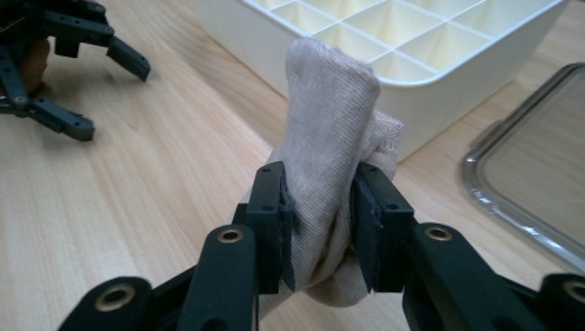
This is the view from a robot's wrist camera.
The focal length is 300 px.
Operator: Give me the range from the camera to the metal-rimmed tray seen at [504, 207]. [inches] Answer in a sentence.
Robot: From the lens, the metal-rimmed tray seen at [504, 207] is about 7.2 in away.
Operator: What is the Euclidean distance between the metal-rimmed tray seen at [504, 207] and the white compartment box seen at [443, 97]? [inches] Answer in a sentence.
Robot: In the real scene, the metal-rimmed tray seen at [504, 207] and the white compartment box seen at [443, 97] are separated by 3.1 in, point to point.
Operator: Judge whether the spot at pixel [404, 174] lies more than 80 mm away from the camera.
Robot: yes
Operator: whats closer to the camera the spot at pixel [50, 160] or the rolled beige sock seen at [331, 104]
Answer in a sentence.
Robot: When the spot at pixel [50, 160] and the rolled beige sock seen at [331, 104] are compared by distance to the camera, the closer is the rolled beige sock seen at [331, 104].
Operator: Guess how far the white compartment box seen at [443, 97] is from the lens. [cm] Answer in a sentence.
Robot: The distance between the lens and the white compartment box seen at [443, 97] is 17.3 cm.
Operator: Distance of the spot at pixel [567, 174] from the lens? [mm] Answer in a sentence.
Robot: The spot at pixel [567, 174] appears at a camera distance of 198 mm.
